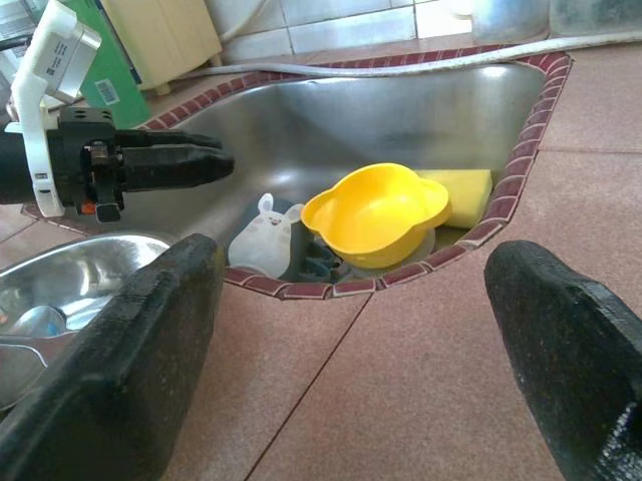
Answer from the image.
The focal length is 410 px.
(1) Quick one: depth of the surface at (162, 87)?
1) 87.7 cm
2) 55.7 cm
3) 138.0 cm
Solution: 2
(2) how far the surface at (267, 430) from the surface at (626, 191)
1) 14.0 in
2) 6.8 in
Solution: 2
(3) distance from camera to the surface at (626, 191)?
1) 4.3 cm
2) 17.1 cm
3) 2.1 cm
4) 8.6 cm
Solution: 2
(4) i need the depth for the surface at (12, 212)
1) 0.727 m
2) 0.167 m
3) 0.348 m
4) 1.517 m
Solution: 3
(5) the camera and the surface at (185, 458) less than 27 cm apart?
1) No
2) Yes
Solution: 2
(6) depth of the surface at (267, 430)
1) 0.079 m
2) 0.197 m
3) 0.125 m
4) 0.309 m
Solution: 3
